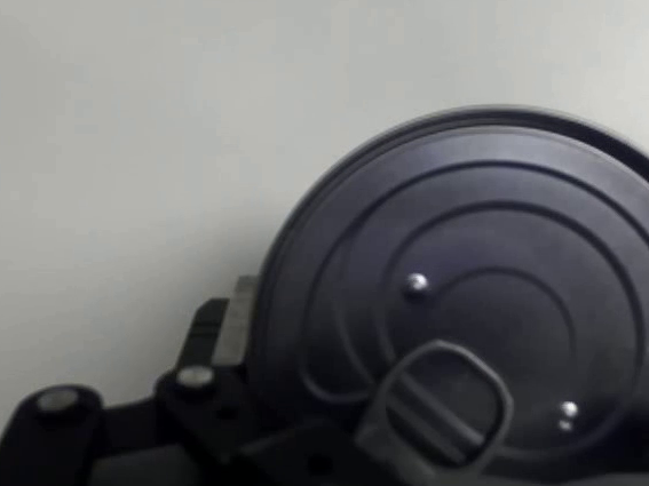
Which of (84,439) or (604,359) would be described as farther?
(604,359)

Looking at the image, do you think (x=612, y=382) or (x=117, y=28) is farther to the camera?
(x=117, y=28)

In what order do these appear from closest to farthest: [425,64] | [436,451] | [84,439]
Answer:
[84,439]
[436,451]
[425,64]

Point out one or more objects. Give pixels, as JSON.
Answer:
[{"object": "ring-pull can", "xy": [496, 253]}]

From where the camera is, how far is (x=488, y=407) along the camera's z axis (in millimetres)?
133

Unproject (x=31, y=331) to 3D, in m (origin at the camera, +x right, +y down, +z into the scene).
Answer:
(-0.133, 0.040, 0.354)

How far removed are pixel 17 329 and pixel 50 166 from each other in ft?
0.250

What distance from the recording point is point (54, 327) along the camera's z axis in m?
0.353

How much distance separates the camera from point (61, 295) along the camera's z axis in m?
0.352

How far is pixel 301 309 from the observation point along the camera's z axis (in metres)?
0.137

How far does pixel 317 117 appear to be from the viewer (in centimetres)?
34.2

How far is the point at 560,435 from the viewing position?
0.439 ft

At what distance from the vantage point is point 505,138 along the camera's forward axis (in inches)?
5.34

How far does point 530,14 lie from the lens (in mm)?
335

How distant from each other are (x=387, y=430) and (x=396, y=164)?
0.045m

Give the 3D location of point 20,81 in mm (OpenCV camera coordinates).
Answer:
(-139, -74, 352)

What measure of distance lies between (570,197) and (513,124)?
16mm

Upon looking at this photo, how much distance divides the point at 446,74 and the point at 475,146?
21.1cm
